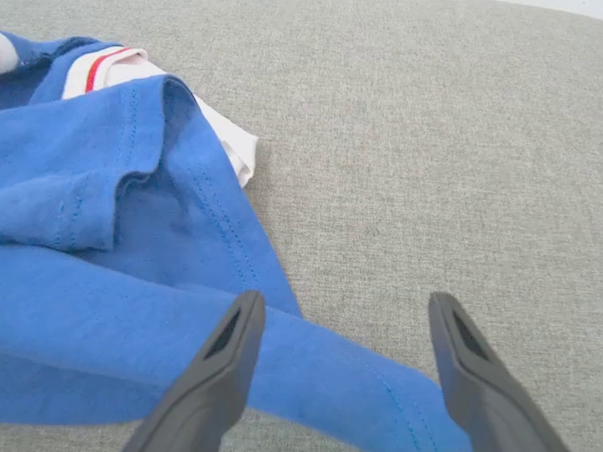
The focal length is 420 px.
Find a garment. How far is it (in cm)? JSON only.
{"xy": [43, 245], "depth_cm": 14.0}
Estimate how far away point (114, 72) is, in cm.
20.7
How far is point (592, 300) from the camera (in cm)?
19.2
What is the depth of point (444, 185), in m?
0.220
